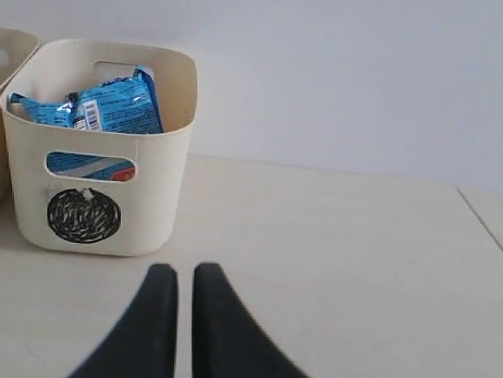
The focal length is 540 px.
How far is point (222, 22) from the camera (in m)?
0.639
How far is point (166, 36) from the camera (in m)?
0.653
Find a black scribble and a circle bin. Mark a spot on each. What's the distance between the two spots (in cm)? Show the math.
Black scribble: pixel (82, 217), depth ≈ 49.2 cm
Circle bin: pixel (133, 211), depth ≈ 49.1 cm
Difference across the image ≈ 4.7 cm
Depth difference = 49.2 − 49.1 = 0.1 cm
Distance = √(difference across the image² + depth difference²) = √(4.7² + 0.1²) = 4.7 cm
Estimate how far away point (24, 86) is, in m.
0.547
